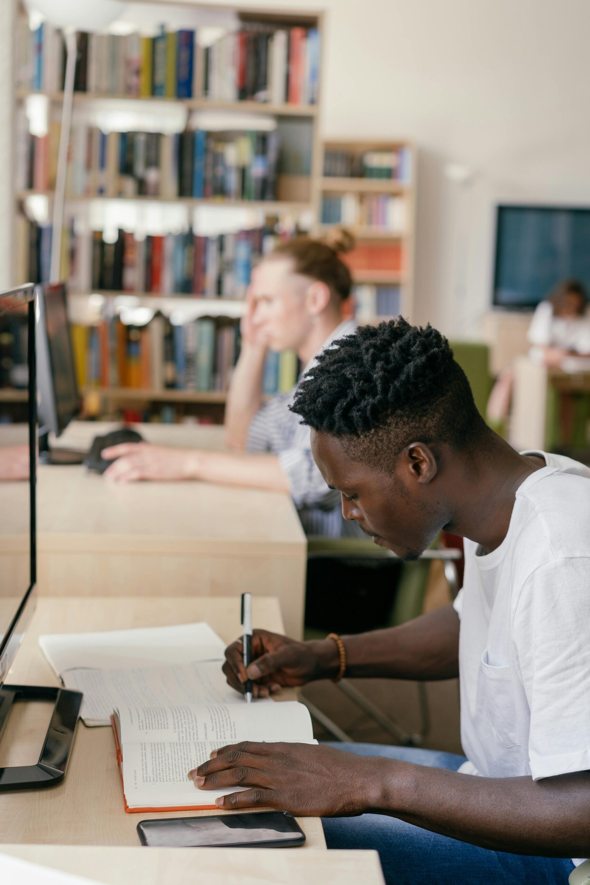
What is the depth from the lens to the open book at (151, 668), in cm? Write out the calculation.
Edges: (48, 662), (224, 648)
Actual span across the view ≈ 23.0 cm
Span in the image = √((224 − 48)² + (662 − 648)²) = 177 px
Focal length ≈ 880 px
Distance = focal length × actual span ÷ span in the image = 880 × 23.0 ÷ 177 = 114.4 cm
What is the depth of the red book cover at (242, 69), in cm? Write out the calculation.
Edges: (242, 31), (242, 98)
Actual span across the view ≈ 24.9 cm
Span in the image = 98 − 31 = 67 px
Distance = focal length × actual span ÷ span in the image = 880 × 24.9 ÷ 67 = 327.0 cm
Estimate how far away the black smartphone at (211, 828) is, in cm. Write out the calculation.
Edges: (137, 828), (301, 829)
Actual span across the view ≈ 14.5 cm
Span in the image = √((301 − 137)² + (829 − 828)²) = 164 px
Distance = focal length × actual span ÷ span in the image = 880 × 14.5 ÷ 164 = 77.8 cm
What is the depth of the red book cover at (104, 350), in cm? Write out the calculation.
Edges: (103, 321), (105, 386)
Actual span across the view ≈ 24.4 cm
Span in the image = √((105 − 103)² + (386 − 321)²) = 65 px
Distance = focal length × actual span ÷ span in the image = 880 × 24.4 ÷ 65 = 330.3 cm
